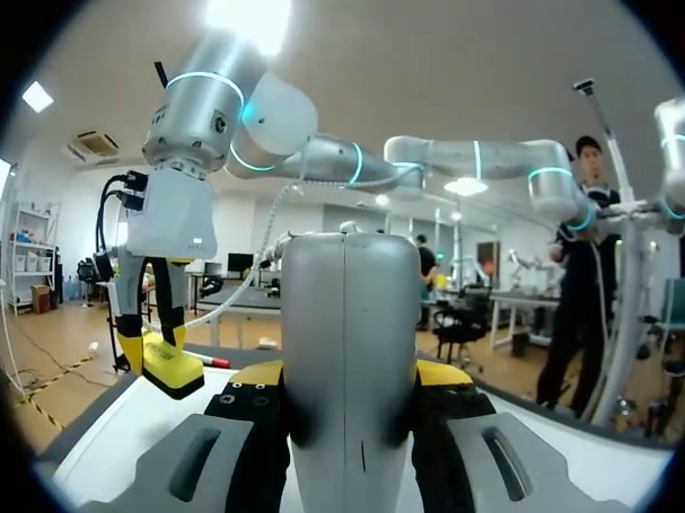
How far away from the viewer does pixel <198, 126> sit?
Roughly 15.6 cm.
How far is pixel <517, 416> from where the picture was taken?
Pixel <517, 416> sits about 21.9 cm away.
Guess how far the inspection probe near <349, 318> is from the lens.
Close to 7.1 cm.
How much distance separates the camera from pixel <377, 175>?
About 48.2 cm from the camera.
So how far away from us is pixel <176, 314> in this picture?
21.5 cm, roughly.
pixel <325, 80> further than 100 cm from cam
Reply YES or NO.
YES
